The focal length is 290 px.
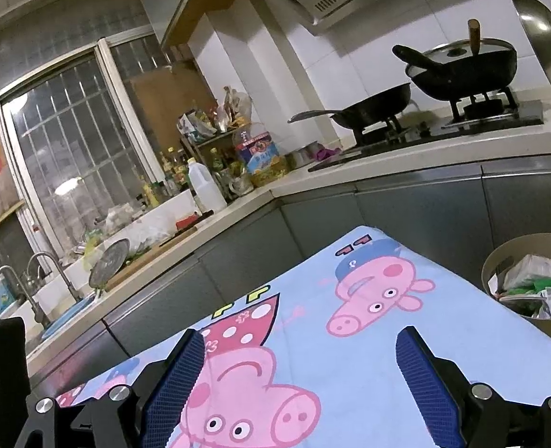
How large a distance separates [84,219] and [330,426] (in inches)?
62.07

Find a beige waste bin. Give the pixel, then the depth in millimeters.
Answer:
(546, 288), 260 millimeters

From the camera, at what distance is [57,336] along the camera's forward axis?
2.196 feet

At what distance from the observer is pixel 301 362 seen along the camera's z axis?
35.1cm

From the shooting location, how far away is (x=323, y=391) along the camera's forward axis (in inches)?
11.41

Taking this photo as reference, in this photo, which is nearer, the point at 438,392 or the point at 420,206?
the point at 438,392

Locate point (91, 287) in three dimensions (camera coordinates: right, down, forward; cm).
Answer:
(-85.3, 26.1, 113.2)

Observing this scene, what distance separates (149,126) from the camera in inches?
58.32

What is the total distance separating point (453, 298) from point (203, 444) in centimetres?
36.8

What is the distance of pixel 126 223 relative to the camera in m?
1.31

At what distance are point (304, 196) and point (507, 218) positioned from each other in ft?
2.12

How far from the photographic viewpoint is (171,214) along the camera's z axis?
135.4cm

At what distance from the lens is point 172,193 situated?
146.1 centimetres

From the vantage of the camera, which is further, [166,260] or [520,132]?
[166,260]

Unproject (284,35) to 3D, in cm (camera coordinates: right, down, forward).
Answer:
(2.1, -96.5, 127.2)

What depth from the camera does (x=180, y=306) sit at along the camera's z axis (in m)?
0.90

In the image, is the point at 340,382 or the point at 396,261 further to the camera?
the point at 396,261

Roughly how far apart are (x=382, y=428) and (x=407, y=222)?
0.58 meters

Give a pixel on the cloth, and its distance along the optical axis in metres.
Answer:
[368, 375], 0.280 metres
